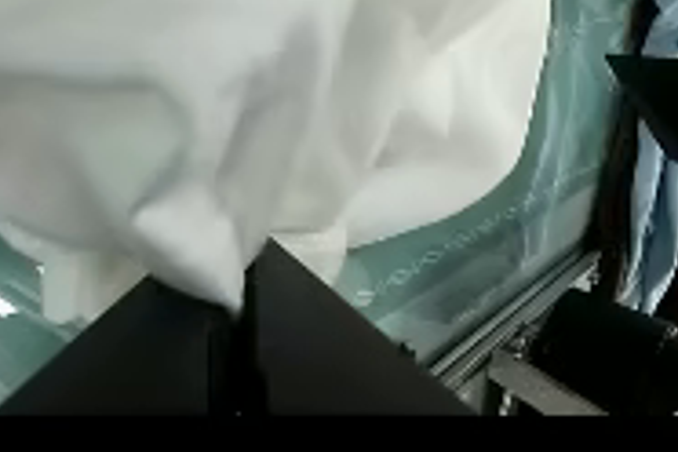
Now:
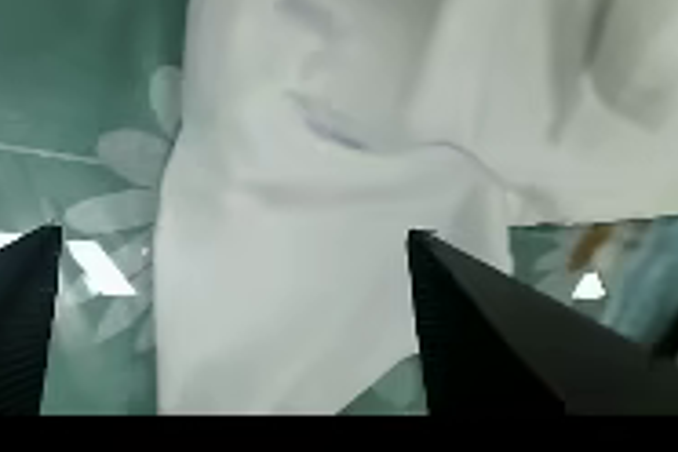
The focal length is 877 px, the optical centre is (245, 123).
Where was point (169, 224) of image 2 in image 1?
out of view
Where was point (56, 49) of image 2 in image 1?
out of view
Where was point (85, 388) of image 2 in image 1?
out of view
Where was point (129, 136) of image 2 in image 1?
out of view
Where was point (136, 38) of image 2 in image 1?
out of view
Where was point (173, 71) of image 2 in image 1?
out of view
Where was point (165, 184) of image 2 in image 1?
out of view
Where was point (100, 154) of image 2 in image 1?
out of view
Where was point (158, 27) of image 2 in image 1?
out of view
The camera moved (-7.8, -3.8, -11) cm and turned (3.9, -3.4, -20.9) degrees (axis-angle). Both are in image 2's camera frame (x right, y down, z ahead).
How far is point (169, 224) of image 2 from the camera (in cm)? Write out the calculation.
Match in image 1: out of view, so can't triangulate
Depth ≈ 25.8 cm
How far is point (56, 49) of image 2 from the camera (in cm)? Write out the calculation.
Match in image 1: out of view, so can't triangulate
Depth ≈ 20.5 cm
